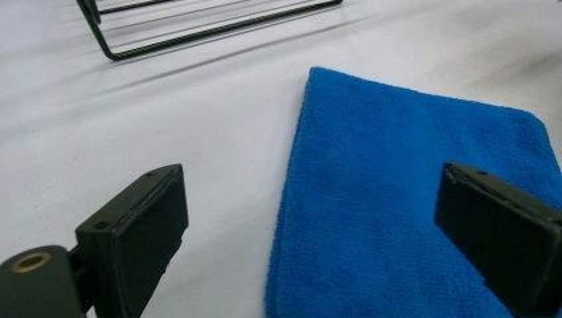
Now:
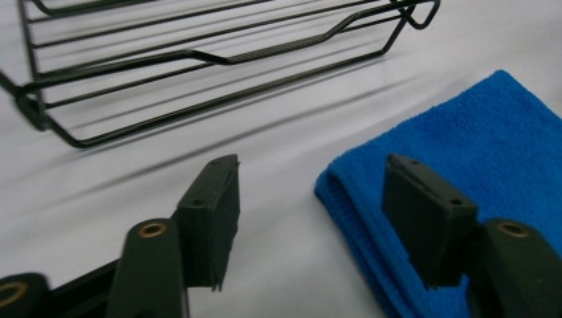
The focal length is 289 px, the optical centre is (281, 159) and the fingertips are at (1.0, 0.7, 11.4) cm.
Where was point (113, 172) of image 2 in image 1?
[139, 76]
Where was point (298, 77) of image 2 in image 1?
[276, 16]
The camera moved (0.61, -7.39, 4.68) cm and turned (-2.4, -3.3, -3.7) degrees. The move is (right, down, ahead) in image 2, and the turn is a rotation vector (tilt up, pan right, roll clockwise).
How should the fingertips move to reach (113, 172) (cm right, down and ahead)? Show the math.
In image 1: (139, 76)
Lens distortion: small
With the camera's turn undone = (139, 76) rotated by (2.4, 3.3, 3.7) degrees = (163, 57)
Shift in y = 57 - 172 = -115 px
Pixels from centre = 57 - 159 = -102 px
Depth = (focal length * move down - pixels from centre * move ahead) / shift = (289 * (-7.39) - (-102) * 4.68) / (-115) = (-2135.71 - (-477.36)) / (-115) = -1658.35 / (-115) = 14.4 cm
Right of the camera = (x - centre x) * depth / focal length = (113 - 281) * 14.4 / 289 = -8.4 cm
Down from the camera = (y - centre y) * depth / focal length = (172 - 159) * 14.4 / 289 = 0.6 cm
From the fingertips = (right, down, depth) - fingertips = (-8.4, 0.6, 14.4) - (1.0, 0.7, 11.4) = (-9.4, -0.1, 3.0) cm
Is that point where the fingertips would close? no
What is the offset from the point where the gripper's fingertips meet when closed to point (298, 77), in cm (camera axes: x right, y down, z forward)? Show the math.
In image 1: (276, 16)
Lens distortion: small
With the camera's turn undone = (276, 16) rotated by (2.4, 3.3, 3.7) degrees = (303, 1)
Shift in y = 1 - 77 = -76 px
Pixels from centre = 1 - 159 = -158 px
Depth = (focal length * move down - pixels from centre * move ahead) / shift = (289 * (-7.39) - (-158) * 4.68) / (-76) = (-2135.71 - (-739.44)) / (-76) = -1396.27 / (-76) = 18.4 cm
Right of the camera = (x - centre x) * depth / focal length = (298 - 281) * 18.4 / 289 = 1.1 cm
Down from the camera = (y - centre y) * depth / focal length = (77 - 159) * 18.4 / 289 = -5.2 cm
From the fingertips = (right, down, depth) - fingertips = (1.1, -5.2, 18.4) - (1.0, 0.7, 11.4) = (0.1, -5.9, 7.0) cm
Is that point where the fingertips would close? no
